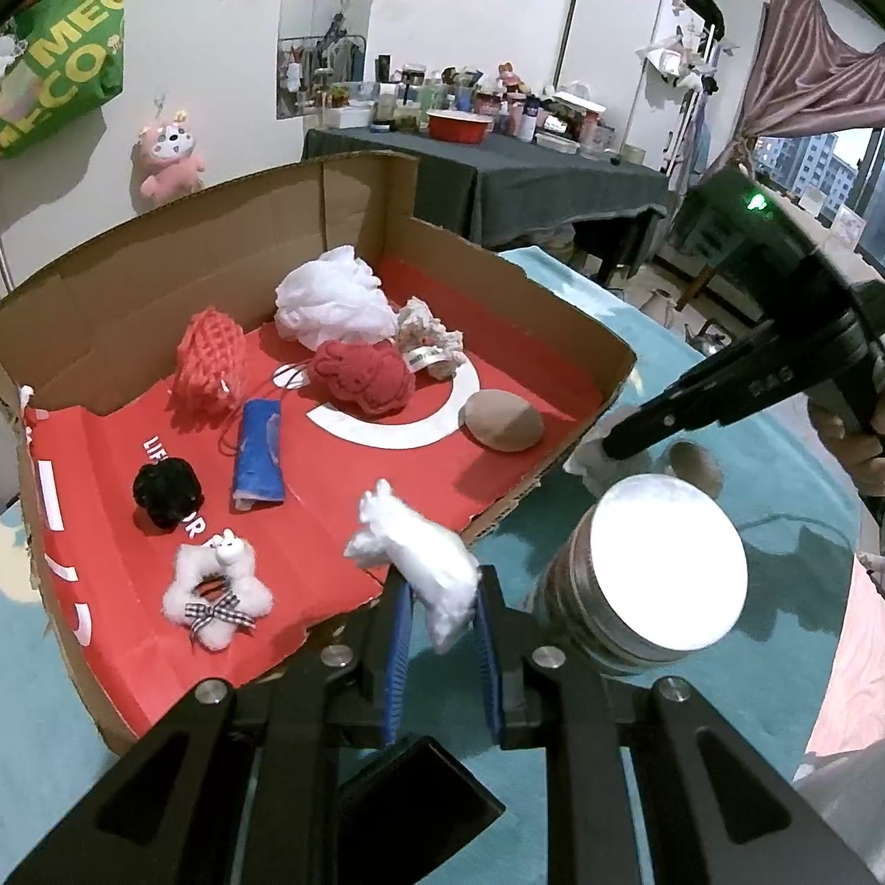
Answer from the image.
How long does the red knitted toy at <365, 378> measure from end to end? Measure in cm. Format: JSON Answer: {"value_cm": 7.0}
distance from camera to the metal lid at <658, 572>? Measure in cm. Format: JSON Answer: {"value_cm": 9.8}
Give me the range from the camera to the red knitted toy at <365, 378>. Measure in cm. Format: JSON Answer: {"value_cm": 25.8}
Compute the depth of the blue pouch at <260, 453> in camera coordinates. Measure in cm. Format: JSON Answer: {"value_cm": 22.6}
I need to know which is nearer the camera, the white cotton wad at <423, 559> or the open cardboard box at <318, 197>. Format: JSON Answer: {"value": "white cotton wad"}
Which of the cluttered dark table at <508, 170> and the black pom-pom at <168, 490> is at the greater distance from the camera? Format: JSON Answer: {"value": "cluttered dark table"}
